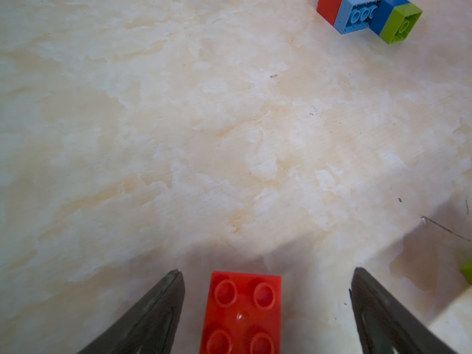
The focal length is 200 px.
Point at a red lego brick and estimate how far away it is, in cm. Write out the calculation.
Pixel: (243, 314)
Opposite edges: (206, 312), (280, 314)
Size in the image = √((280 − 206)² + (314 − 312)²) = 74 px
Physical size ≈ 3.2 cm
Depth = focal length × physical size / size in the image = 200 × 3.2 / 74 = 8.6 cm
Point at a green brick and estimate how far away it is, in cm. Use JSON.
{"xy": [404, 15], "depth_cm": 23.1}
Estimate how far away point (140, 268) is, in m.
0.12
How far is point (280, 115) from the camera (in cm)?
18.6
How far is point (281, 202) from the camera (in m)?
0.15
